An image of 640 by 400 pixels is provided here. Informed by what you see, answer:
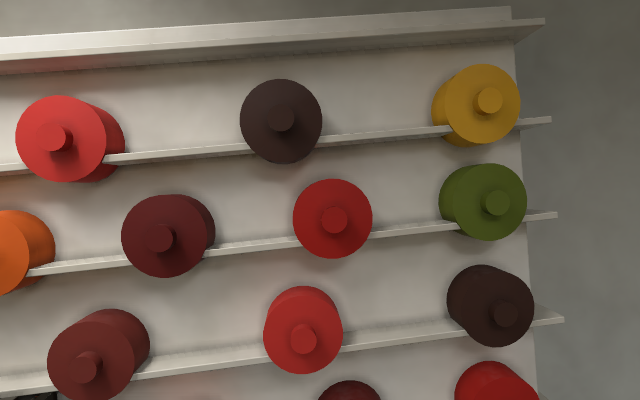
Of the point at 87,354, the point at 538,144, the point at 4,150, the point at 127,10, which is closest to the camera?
the point at 87,354

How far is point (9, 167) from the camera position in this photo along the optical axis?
3.865 feet

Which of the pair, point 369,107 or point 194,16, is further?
point 194,16

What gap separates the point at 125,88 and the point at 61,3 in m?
0.87

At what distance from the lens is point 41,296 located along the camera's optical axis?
131.8 centimetres

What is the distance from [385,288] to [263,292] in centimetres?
53.8

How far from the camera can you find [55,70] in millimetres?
1283

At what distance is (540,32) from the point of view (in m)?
1.86

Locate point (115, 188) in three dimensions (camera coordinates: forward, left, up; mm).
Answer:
(1323, 848, 48)

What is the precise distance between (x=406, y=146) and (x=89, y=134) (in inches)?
49.34

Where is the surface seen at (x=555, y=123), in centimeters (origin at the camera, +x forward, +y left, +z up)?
(189.0, -139.5, 45.3)

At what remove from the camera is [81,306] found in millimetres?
1331

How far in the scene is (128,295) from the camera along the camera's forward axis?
1.34 m

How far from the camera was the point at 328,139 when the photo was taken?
4.128ft

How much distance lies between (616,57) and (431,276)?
180.1cm

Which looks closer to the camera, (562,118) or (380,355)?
(380,355)

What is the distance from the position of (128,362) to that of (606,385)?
2.67 meters

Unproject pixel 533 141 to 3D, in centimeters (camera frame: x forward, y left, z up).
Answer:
(188.4, -126.1, 34.6)

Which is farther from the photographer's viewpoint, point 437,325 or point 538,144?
point 538,144

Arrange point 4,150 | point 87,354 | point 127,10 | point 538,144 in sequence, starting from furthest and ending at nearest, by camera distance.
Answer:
point 538,144
point 127,10
point 4,150
point 87,354

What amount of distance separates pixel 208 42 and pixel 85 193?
79.5cm

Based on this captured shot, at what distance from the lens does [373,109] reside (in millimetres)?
1387

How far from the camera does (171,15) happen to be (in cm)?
171.2
